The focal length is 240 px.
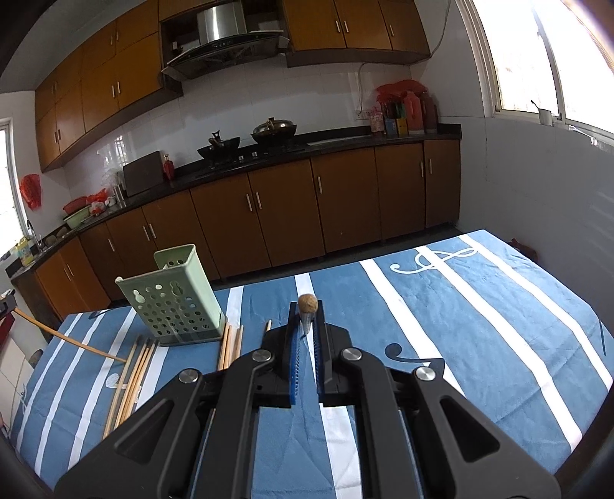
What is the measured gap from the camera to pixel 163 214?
4.372ft

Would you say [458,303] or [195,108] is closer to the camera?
[458,303]

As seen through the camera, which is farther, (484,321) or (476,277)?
(476,277)

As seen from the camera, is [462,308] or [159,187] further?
[159,187]

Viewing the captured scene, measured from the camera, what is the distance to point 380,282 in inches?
15.86

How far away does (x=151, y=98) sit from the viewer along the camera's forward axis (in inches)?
47.67

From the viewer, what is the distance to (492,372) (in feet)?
0.63

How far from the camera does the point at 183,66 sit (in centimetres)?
110.9

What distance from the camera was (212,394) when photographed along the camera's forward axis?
64mm

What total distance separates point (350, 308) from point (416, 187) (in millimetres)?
1452

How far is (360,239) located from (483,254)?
1.24 m

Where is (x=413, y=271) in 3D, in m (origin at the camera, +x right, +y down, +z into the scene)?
(0.200, 0.043, 0.410)

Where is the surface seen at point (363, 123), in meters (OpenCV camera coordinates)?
(0.494, -1.083, 1.804)

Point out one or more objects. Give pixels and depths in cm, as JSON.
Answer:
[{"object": "striped blue cloth", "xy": [479, 314], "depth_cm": 28.0}]

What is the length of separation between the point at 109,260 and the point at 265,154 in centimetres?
146.4

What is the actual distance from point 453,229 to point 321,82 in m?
1.66

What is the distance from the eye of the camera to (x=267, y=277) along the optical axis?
5.331ft

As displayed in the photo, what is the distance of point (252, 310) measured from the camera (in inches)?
15.40
